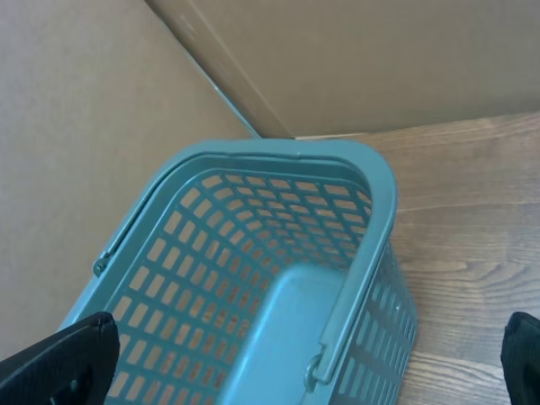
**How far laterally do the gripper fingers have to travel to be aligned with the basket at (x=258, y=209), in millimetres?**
Left by 56 mm.

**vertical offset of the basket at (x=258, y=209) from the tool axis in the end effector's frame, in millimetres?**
Down by 140 mm.

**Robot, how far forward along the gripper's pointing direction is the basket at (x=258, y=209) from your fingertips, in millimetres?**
344 mm.

